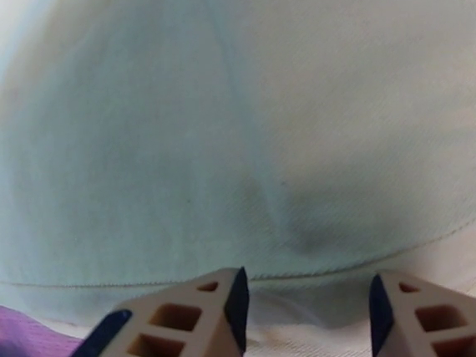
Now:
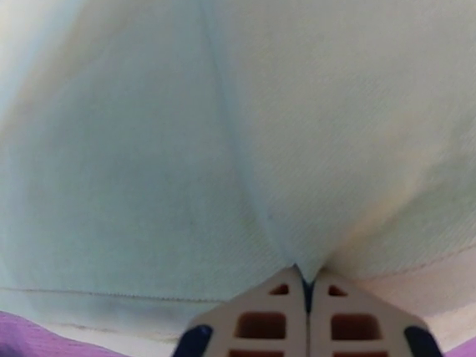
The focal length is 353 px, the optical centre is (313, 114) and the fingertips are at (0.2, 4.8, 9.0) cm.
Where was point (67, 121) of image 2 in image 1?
[53, 107]
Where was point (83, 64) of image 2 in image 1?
[68, 46]
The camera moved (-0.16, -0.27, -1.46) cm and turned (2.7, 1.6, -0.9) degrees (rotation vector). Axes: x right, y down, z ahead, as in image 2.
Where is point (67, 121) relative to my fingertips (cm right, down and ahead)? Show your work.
Same point in image 1: (53, 107)
Lens distortion: too large to triangulate
Depth ≈ 13.9 cm
Right of the camera ≈ -12.1 cm
Down from the camera ≈ 0.4 cm
From the fingertips = (right, down, depth) - fingertips = (-12.1, 0.4, 13.9) - (0.2, 4.8, 9.0) = (-12.3, -4.4, 4.9) cm
If I closed now, would that point be between the fingertips? no
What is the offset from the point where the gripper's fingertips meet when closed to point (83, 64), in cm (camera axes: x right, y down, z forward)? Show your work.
Same point in image 1: (68, 46)
Lens distortion: too large to triangulate
Depth ≈ 14.0 cm
Right of the camera ≈ -11.1 cm
Down from the camera ≈ -2.4 cm
From the fingertips = (right, down, depth) - fingertips = (-11.1, -2.4, 14.0) - (0.2, 4.8, 9.0) = (-11.3, -7.2, 5.0) cm
If I closed now, would that point be between the fingertips? no
